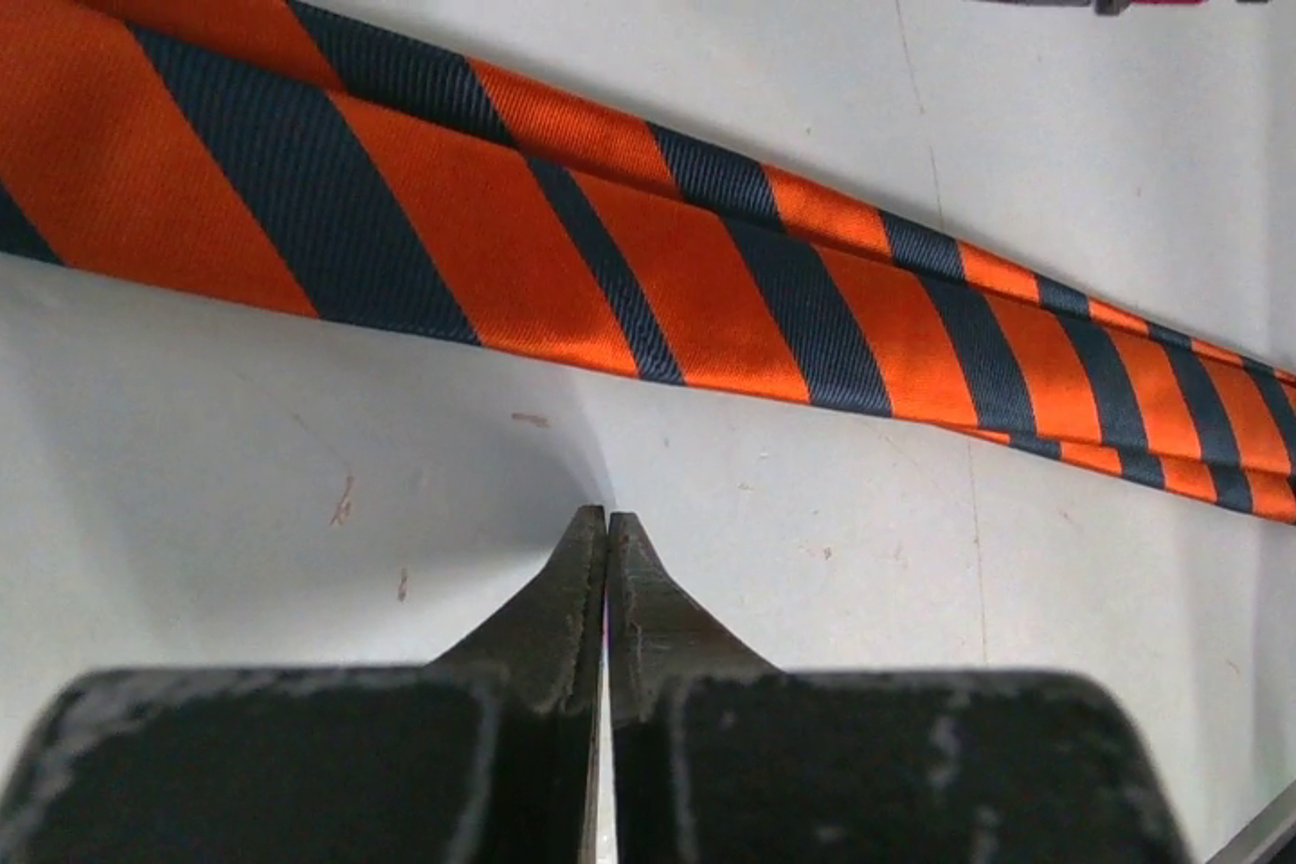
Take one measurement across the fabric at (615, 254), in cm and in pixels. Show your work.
Real size: about 4.8 cm
Edge pixels: (591, 368), (644, 123)
Size in the image = sqrt((644 - 591)^2 + (368 - 123)^2) = 251 px
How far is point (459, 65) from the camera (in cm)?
12.8
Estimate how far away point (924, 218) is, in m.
0.190
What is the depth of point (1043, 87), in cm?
20.7
